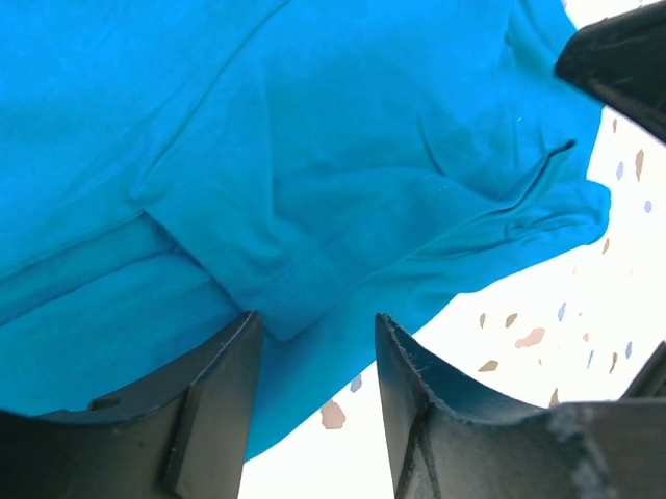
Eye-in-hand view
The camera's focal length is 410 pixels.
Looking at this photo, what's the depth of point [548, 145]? 233 millimeters
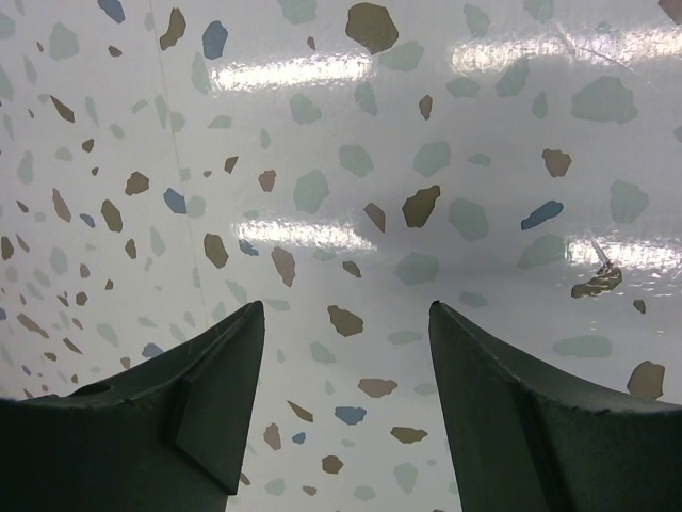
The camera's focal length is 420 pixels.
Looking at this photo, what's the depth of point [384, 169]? 173 millimeters
